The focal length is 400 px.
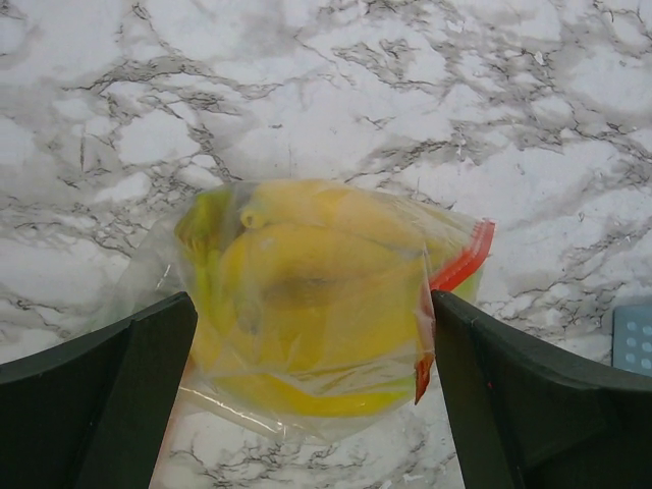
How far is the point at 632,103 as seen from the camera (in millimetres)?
381

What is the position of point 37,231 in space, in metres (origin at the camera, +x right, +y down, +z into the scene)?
(-0.213, -0.013, 0.287)

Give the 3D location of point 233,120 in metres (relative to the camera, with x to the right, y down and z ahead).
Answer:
(-0.075, -0.101, 0.311)

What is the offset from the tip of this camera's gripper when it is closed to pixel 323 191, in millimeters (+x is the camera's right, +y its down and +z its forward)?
(2, -62, 149)

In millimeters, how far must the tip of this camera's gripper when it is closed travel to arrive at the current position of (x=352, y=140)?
213

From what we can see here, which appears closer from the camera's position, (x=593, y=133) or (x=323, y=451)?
(x=323, y=451)

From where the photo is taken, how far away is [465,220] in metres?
0.351

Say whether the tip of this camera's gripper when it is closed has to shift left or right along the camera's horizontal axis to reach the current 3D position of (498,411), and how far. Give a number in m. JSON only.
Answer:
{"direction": "right", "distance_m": 0.046}

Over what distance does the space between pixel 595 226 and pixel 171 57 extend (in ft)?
1.317

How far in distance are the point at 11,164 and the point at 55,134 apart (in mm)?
36

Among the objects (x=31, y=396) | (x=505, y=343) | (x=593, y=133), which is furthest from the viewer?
(x=593, y=133)

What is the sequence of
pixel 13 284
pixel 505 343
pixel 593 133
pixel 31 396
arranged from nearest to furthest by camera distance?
pixel 31 396 → pixel 505 343 → pixel 13 284 → pixel 593 133

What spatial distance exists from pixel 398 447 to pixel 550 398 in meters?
0.315

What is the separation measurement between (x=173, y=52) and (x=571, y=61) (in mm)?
350

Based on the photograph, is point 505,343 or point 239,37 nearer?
point 505,343

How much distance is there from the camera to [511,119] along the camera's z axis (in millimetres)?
357

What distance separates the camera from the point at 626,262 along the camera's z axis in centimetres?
38.6

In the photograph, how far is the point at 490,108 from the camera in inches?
13.88

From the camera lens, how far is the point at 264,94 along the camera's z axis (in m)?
0.315

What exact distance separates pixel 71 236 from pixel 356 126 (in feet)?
0.768

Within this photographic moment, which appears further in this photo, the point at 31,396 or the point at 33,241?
the point at 33,241

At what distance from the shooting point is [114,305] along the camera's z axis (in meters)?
0.299

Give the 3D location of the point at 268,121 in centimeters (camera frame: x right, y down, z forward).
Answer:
(-4.9, -10.2, 31.6)

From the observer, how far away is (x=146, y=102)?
0.978 ft

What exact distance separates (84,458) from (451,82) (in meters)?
0.360

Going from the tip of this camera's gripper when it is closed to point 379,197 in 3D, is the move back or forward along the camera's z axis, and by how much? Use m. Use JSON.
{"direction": "forward", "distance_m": 0.167}

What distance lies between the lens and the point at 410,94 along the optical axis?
1.108 ft
